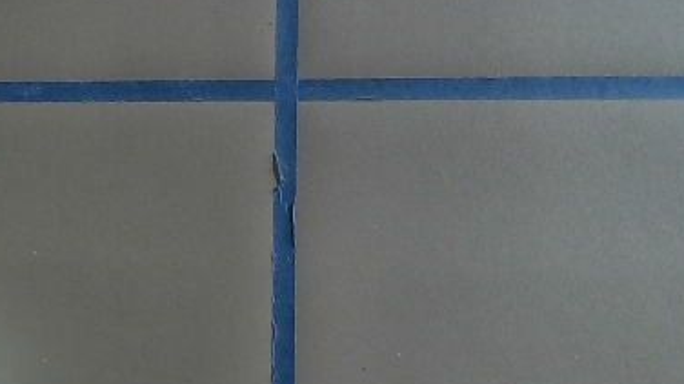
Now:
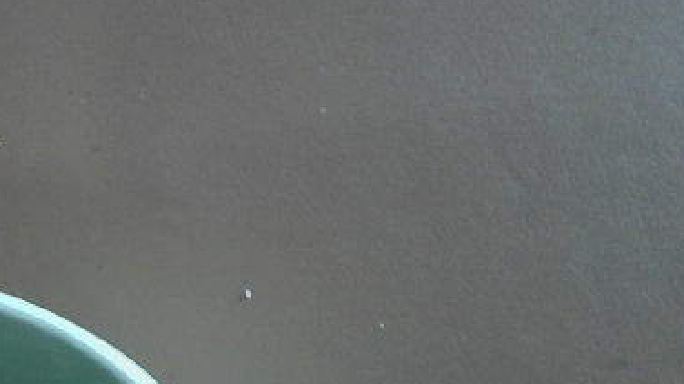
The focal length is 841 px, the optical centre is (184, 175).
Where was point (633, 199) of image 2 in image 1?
[166, 317]
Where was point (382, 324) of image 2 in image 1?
[45, 359]
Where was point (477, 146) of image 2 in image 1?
[102, 281]
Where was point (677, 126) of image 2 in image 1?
[191, 286]
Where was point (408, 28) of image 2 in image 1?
[80, 218]
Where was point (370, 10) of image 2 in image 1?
[64, 206]
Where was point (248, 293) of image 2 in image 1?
out of view
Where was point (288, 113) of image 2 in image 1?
[18, 250]
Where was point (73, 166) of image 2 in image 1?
out of view
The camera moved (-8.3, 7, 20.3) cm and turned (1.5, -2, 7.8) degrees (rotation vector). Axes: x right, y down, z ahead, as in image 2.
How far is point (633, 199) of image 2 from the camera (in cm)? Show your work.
Match in image 1: (166, 317)
Lens distortion: small
Without the rotation = (166, 317) rotated by (-1.5, 2, -7.8) degrees = (216, 339)
Parallax in x = 216 - 633 = -417 px
Pixels from centre = 216 - 184 = 32 px
Depth = (focal length * move right - pixels from centre * move ahead) / parallax = (841 * (-8.3) - 32 * 20.3) / (-417) = (-6980.3 - 649.6) / (-417) = -7629.9 / (-417) = 18.3 cm
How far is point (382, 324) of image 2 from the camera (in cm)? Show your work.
Match in image 1: (45, 359)
Lens distortion: small
Without the rotation = (45, 359) rotated by (-1.5, 2, -7.8) degrees = (102, 396)
Parallax in x = 102 - 382 = -280 px
Pixels from centre = 102 - 184 = -82 px
Depth = (focal length * move right - pixels from centre * move ahead) / parallax = (841 * (-8.3) - (-82) * 20.3) / (-280) = (-6980.3 - (-1664.6)) / (-280) = -5315.7 / (-280) = 19.0 cm
